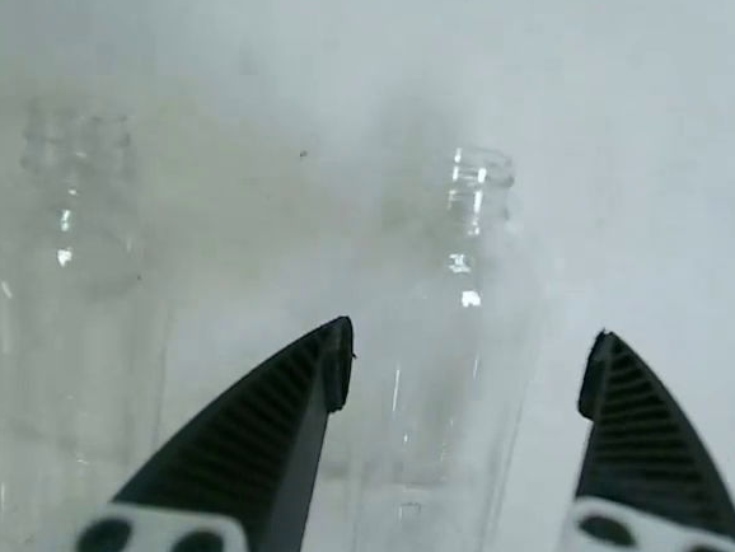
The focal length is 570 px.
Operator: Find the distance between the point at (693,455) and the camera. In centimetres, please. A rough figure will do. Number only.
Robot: 9
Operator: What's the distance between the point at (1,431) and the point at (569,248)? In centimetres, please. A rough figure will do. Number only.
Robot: 18
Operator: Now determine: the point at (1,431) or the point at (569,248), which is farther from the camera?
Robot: point at (1,431)
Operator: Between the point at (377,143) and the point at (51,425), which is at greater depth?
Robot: point at (51,425)
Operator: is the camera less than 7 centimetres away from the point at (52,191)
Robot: No.
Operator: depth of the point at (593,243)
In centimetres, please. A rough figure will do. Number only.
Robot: 15
